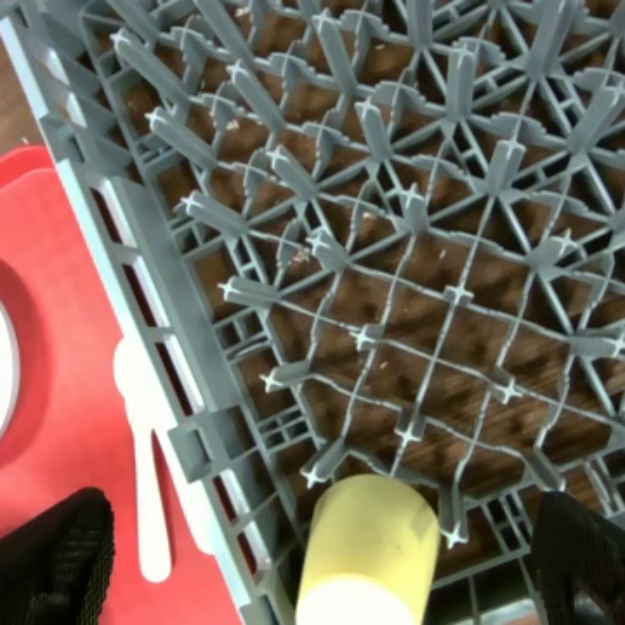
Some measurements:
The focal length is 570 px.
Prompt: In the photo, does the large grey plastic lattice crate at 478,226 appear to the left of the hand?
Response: no

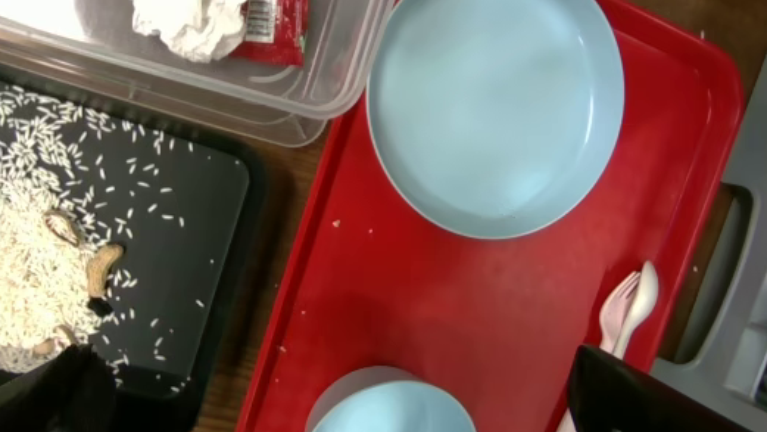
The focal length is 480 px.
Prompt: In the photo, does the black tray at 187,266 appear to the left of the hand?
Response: yes

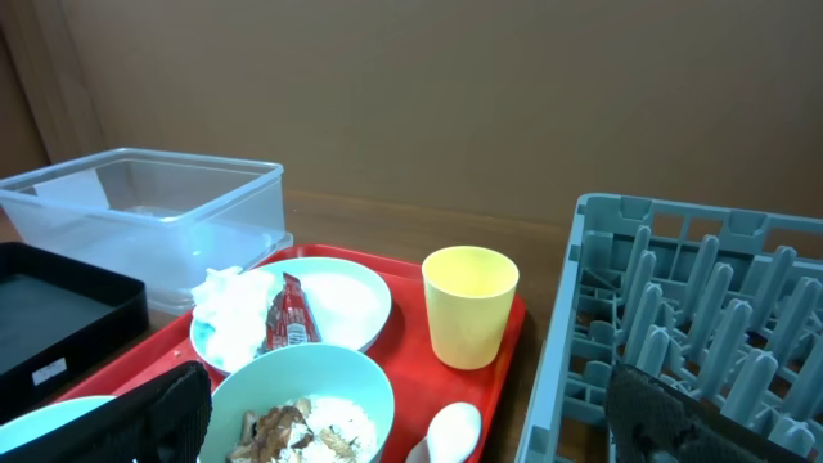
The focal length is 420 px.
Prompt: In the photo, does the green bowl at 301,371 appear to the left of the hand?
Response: yes

